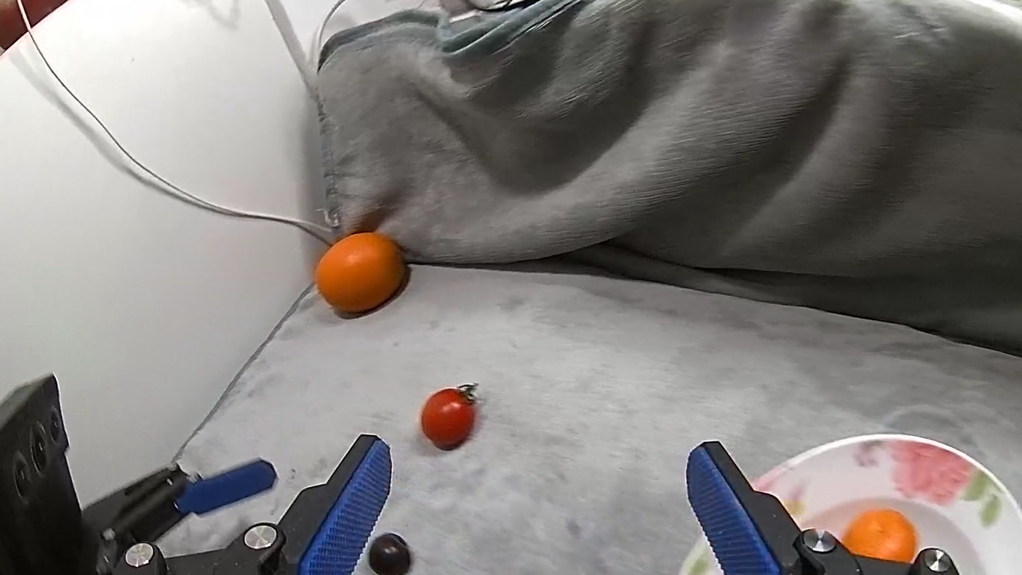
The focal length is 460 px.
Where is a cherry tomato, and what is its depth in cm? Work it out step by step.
Pixel: (449, 413)
Edges: (448, 388), (448, 448)
Span in pixels = 448 - 388 = 60 px
Physical span ≈ 3.4 cm
Depth = focal length · physical span / span in pixels = 460 · 3.4 / 60 = 26.1 cm
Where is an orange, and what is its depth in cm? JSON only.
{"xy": [363, 268], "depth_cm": 34.9}
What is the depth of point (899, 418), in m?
0.183
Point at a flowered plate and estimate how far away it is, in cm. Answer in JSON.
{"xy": [823, 487], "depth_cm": 15.9}
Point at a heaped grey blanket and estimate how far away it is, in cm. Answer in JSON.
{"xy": [793, 130], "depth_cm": 18.1}
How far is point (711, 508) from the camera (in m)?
0.097
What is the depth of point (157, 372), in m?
0.302
